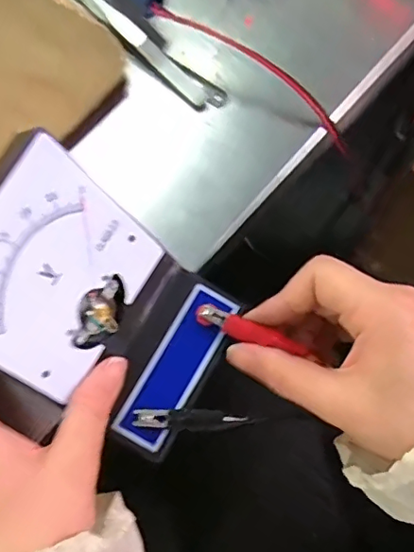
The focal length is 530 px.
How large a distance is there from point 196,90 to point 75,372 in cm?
19.6

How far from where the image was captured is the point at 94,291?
0.254 meters

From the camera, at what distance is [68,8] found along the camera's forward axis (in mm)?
359

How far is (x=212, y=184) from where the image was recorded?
32.6 cm

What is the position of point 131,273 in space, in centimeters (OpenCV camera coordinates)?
(-3.7, 0.2, 26.4)

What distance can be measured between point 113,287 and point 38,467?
3.61 inches

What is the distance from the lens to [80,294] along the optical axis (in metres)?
0.247

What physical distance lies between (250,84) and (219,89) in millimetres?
19

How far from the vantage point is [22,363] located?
22.9 centimetres

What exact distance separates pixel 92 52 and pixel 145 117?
0.047 m

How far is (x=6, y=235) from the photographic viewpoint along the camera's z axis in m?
0.223

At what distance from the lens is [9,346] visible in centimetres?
22.5

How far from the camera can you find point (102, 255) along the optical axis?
0.253 metres

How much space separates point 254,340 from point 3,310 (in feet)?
0.396

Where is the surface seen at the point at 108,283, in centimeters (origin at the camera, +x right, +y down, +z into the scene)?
(-4.8, 0.7, 25.6)

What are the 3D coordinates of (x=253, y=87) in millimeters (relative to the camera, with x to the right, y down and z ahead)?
(27, -108, 353)

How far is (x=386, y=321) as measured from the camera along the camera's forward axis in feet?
0.781

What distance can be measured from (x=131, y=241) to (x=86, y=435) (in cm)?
9.5
